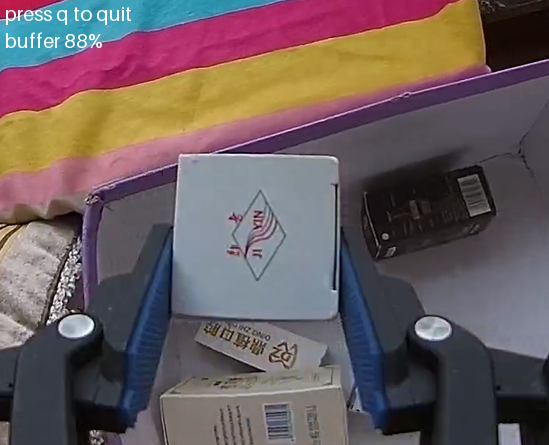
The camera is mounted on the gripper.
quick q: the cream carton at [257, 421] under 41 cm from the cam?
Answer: yes
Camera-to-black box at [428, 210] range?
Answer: 29.6 cm
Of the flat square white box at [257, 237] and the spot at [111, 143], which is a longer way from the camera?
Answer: the spot at [111, 143]
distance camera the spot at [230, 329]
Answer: 30.3 cm
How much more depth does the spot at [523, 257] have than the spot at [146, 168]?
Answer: 6.6 cm
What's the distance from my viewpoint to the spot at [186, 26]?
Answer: 28.8 cm
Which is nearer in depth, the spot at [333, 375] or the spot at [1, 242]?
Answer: the spot at [1, 242]
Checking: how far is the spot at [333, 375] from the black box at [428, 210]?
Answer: 11.8 cm
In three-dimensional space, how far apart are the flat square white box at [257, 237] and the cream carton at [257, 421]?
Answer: 17.2 cm
